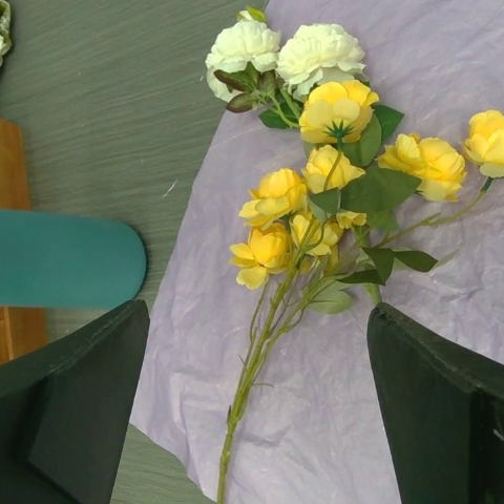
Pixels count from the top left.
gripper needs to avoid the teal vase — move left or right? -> right
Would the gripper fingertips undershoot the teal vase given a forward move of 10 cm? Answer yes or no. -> yes
